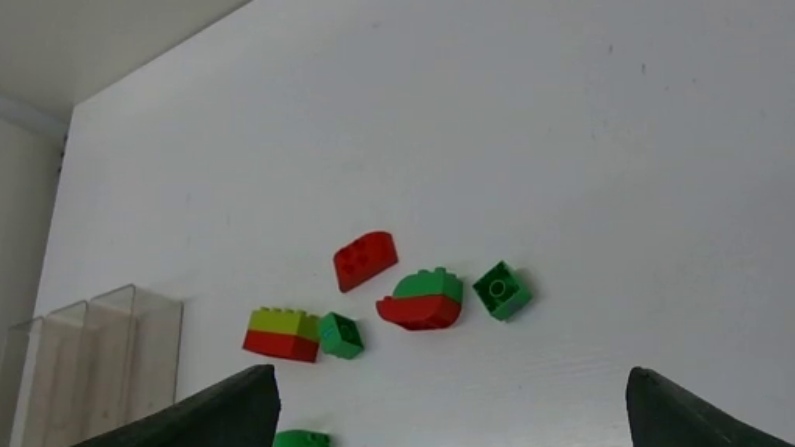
A sideways reach starts at the red lego near [360, 260] and ends at the small green lego near [502, 293]. Which image direction is that, right or left?

right

Pulling a string tight with the small green lego near [502, 293] as the anchor and the red lego near [360, 260] as the far end, which way does it stretch in the image, right or left?

left

